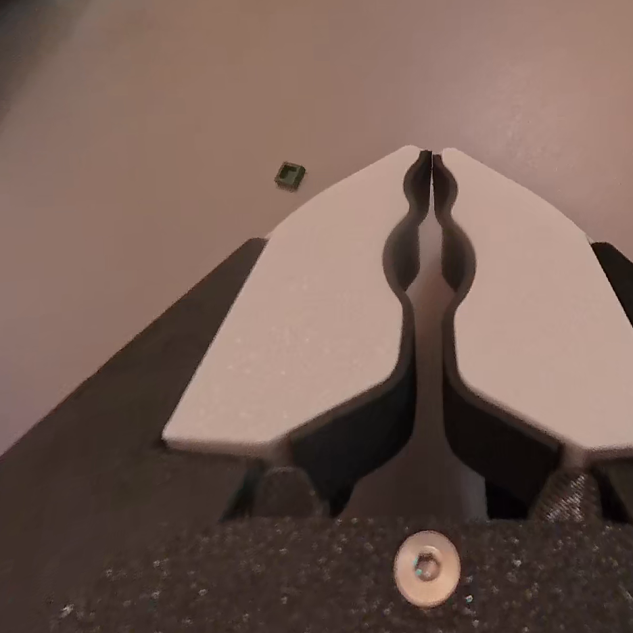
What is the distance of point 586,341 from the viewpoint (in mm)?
73

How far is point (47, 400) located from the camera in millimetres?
201

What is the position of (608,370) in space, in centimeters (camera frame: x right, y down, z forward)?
(3.9, 0.7, 6.9)

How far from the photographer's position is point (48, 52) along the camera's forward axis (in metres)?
0.244

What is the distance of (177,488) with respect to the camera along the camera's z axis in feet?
0.226

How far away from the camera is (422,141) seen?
169 millimetres

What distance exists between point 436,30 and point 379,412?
0.517ft

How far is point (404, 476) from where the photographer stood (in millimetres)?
153

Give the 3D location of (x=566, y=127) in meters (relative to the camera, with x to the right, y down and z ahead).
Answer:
(0.078, -0.059, 0.151)

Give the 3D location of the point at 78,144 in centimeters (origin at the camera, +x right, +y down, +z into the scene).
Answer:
(-8.8, -6.9, 22.4)

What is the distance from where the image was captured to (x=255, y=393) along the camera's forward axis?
0.248 ft

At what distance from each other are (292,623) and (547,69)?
16.6 cm

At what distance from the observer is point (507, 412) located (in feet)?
0.223

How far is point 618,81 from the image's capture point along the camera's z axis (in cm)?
14.6
